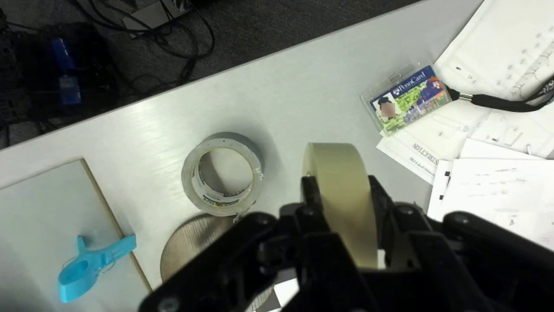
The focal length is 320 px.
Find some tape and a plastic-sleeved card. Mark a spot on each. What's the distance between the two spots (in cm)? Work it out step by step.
Tape: pixel (220, 204), depth ≈ 41.4 cm
Plastic-sleeved card: pixel (416, 95), depth ≈ 41.1 cm
Offset across the image ≈ 29.1 cm
Depth offset = 41.4 − 41.1 = 0.3 cm
Distance = √(offset across the image² + depth offset²) = √(29.1² + 0.3²) = 29.1 cm
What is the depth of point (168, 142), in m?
0.438
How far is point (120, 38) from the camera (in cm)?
113.6
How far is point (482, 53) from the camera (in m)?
0.412
